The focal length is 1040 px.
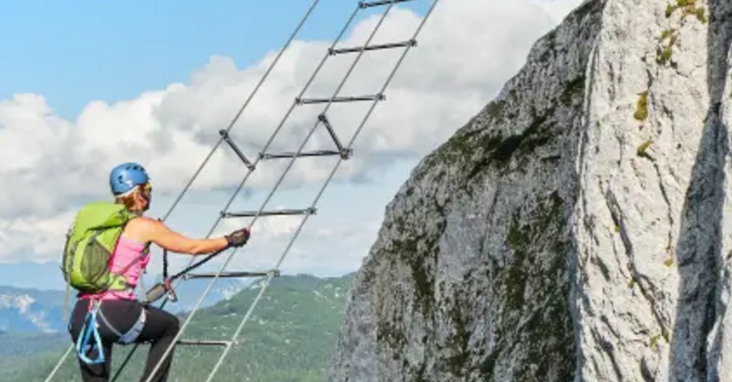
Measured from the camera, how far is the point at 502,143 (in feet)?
108

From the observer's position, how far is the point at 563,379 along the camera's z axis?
23.5m

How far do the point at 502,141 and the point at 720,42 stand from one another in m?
18.4

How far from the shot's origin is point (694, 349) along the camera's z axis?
1370cm

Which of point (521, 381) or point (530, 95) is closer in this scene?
point (521, 381)

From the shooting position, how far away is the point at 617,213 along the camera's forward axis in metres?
15.2

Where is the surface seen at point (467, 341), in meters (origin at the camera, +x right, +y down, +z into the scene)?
(3.04, 4.53, 31.05)

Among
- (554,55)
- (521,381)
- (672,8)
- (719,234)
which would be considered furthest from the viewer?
(554,55)

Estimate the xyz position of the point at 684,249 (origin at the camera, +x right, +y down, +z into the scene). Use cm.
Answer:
(440, 81, 1427)

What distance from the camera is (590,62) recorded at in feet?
55.9

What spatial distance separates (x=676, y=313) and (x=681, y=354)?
58 cm

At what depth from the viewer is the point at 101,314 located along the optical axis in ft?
44.5

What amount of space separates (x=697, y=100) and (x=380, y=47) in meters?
5.34

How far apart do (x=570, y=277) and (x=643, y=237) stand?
451 cm

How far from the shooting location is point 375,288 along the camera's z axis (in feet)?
121

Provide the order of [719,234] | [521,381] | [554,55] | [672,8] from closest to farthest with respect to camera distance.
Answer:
[719,234] → [672,8] → [521,381] → [554,55]

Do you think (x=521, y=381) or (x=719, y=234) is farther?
(x=521, y=381)

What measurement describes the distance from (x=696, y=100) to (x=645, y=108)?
2.75ft

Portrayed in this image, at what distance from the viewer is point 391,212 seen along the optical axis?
124 feet

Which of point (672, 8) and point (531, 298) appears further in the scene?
point (531, 298)

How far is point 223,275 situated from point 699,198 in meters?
6.58

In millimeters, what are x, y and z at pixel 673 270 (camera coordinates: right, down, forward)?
(4284, 1114, 14386)

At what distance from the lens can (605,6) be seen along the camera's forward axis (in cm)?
1649
